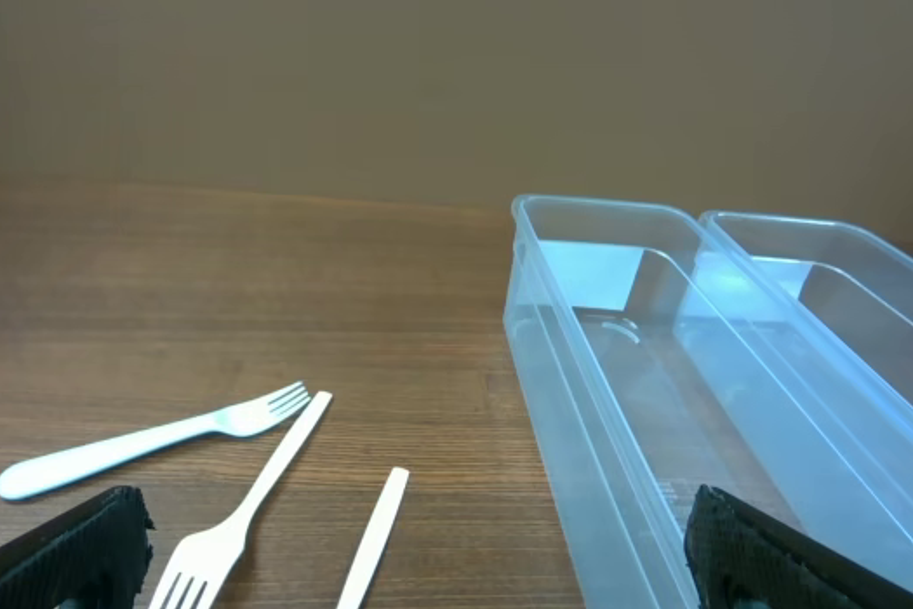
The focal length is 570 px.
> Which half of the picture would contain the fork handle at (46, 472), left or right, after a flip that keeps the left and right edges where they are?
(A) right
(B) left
B
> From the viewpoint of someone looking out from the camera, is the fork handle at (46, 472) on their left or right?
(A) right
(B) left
B
